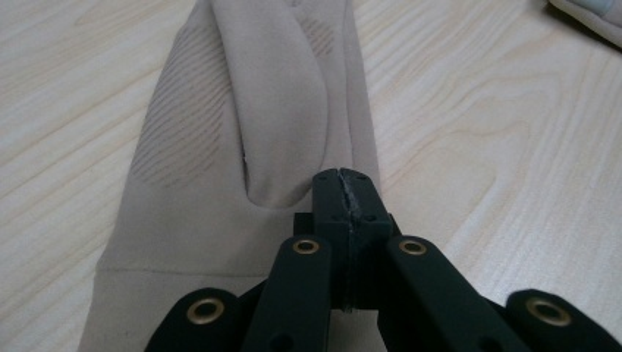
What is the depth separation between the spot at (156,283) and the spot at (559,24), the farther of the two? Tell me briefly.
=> by 82 millimetres
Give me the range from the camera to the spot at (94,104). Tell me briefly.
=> Around 132 millimetres.
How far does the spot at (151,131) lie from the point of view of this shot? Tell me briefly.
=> About 117 millimetres from the camera.
